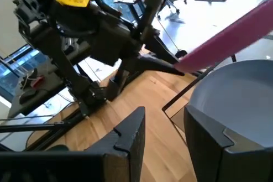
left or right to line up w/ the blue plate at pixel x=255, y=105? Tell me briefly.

Going by the photo, right.

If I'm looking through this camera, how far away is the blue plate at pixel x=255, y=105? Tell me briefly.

Roughly 31.5 cm from the viewpoint.

